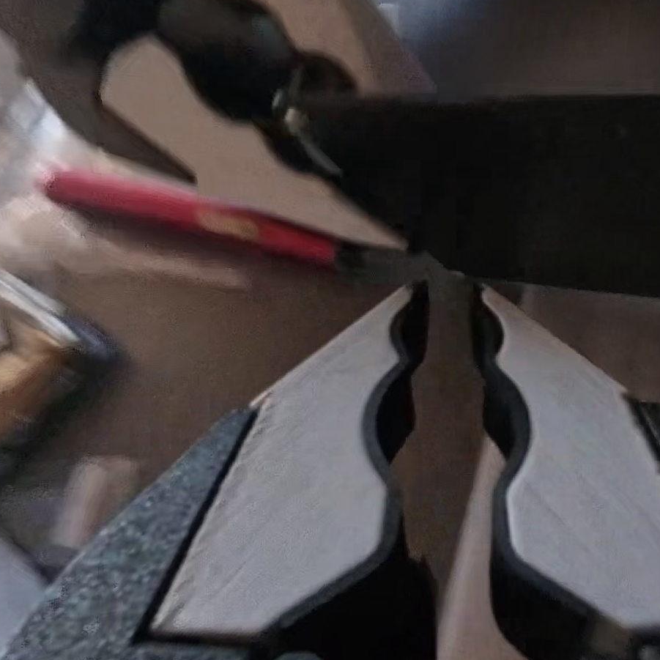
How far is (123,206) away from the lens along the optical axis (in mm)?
306

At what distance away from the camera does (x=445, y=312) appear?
236 mm

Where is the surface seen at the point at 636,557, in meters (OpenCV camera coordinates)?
(0.037, 0.027, 0.063)

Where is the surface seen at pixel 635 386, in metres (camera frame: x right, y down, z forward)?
(0.112, 0.020, 0.193)

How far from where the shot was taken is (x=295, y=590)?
69mm

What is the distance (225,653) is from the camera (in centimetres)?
6.4

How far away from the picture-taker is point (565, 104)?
0.330 ft

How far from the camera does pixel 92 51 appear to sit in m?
0.192

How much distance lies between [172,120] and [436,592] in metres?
0.168

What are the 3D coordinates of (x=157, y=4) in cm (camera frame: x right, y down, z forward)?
(-4.7, -9.7, 19.5)

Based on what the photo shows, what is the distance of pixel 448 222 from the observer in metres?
0.165

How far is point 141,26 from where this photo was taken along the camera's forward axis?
194 mm

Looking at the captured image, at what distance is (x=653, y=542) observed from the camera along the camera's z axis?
0.065 m
